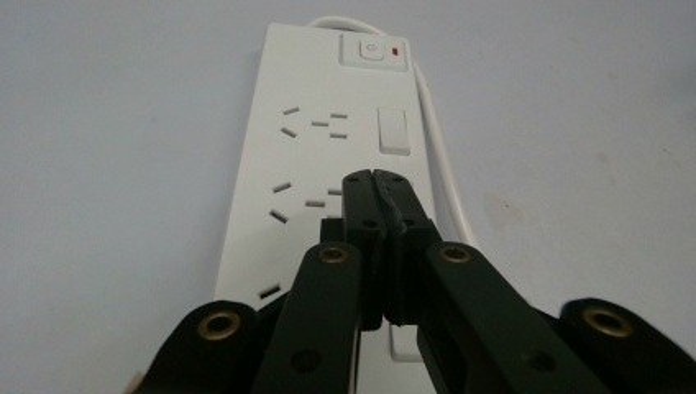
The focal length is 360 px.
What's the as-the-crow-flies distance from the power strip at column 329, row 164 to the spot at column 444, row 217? 0.06 m
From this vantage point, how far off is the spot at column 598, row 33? 0.29 m
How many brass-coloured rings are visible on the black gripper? There are four brass-coloured rings visible on the gripper.
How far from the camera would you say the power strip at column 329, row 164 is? 0.16 m
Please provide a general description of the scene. A white power strip with sockets, switches and a cable lies on a plain, pale surface. A black mechanical gripper extends from the bottom of the view, with its jaws together and covering part of the power strip.
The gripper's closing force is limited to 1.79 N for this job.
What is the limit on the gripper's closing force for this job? 1.79 N
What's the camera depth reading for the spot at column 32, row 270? 0.15 m
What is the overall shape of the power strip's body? A long rectangle
